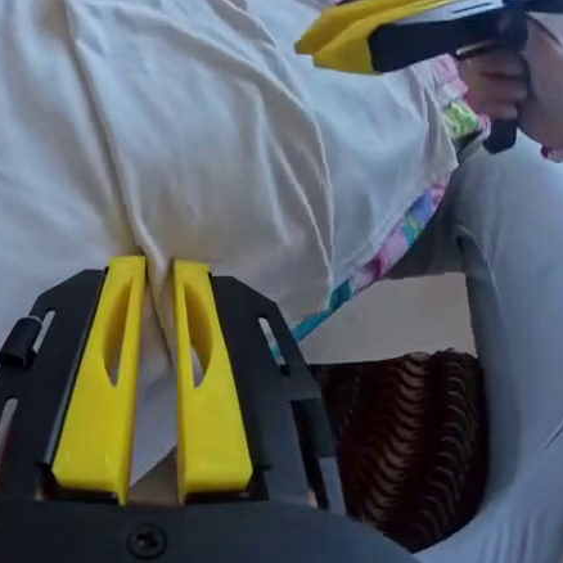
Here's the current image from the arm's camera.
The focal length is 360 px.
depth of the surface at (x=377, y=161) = 35.6cm
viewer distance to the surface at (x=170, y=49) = 24.9cm
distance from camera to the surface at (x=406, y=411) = 50.1cm
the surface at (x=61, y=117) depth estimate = 19.3cm
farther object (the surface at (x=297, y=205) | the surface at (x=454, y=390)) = the surface at (x=454, y=390)
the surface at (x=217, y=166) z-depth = 24.4cm
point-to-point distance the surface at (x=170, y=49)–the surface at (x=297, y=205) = 16.3cm
